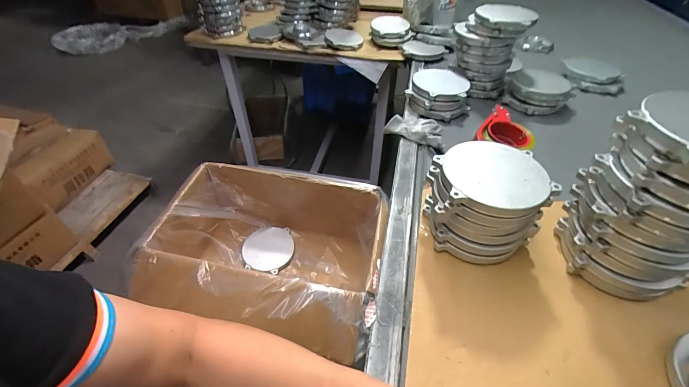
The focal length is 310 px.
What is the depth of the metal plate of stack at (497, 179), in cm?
40.7
